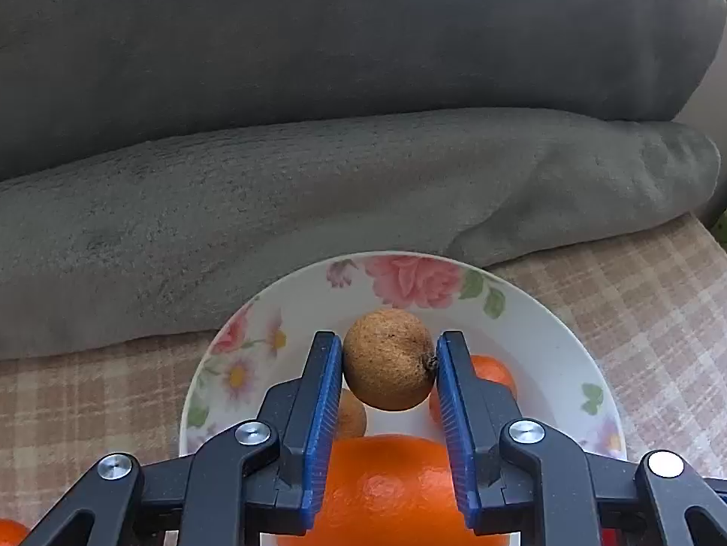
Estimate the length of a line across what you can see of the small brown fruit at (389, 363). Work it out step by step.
Real span ~ 2.8 cm
Edges: (389, 308), (389, 411)
Apparent span = 411 - 308 = 103 px
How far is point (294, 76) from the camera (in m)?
0.193
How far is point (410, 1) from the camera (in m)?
0.188
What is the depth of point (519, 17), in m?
0.216
